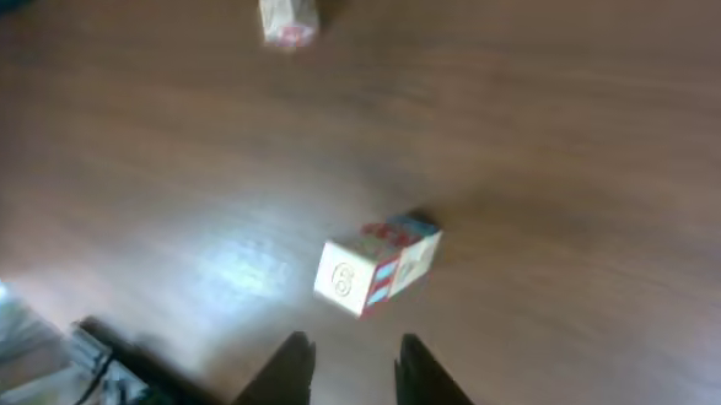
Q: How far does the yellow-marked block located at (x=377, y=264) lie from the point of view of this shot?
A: about 19.0 centimetres
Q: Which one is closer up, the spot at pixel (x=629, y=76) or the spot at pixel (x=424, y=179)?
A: the spot at pixel (x=629, y=76)
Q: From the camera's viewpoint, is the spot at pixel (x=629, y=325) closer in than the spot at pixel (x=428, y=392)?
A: no
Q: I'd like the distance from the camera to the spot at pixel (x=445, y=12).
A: about 24.7 centimetres
